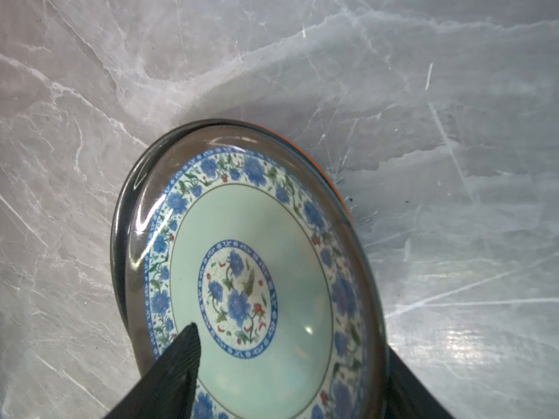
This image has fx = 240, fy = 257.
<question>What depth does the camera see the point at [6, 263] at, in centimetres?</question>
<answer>25.1 centimetres.</answer>
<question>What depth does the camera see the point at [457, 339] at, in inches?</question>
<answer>4.8 inches.</answer>
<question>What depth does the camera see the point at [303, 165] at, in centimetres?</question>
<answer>8.6 centimetres.</answer>
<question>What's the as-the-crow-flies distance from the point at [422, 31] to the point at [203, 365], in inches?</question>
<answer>7.5 inches.</answer>
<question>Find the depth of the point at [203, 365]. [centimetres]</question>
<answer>12.2 centimetres.</answer>
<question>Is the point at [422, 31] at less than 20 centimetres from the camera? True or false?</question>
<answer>True.</answer>
